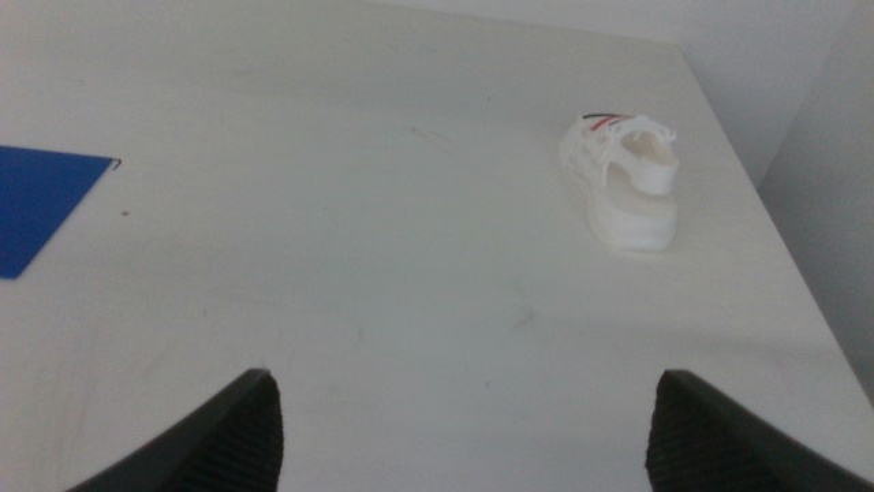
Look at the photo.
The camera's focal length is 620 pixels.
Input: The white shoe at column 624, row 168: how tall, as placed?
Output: 0.058 m.
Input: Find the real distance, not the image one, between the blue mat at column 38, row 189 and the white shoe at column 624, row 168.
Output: 0.335 m.
